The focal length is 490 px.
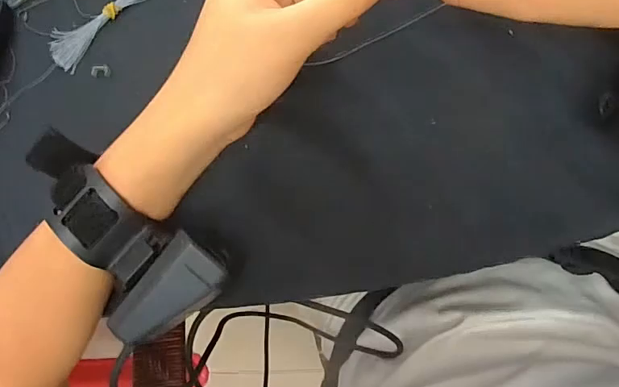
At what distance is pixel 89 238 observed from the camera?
206 millimetres

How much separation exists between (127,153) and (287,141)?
0.09 metres

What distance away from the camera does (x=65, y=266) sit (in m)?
0.22

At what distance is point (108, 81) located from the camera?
0.973 feet

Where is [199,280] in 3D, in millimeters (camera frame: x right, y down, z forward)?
(-50, 41, 221)

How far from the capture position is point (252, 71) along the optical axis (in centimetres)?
19.3

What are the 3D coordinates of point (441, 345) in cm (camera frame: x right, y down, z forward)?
(9.5, 11.6, 34.9)

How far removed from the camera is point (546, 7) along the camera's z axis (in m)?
0.17

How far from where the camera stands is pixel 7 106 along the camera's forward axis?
12.37 inches

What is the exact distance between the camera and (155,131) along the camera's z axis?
204 mm

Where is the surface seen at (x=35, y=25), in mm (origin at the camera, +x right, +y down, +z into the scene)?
(-216, -120, 324)

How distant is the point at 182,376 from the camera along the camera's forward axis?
334mm

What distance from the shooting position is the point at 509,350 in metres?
0.32
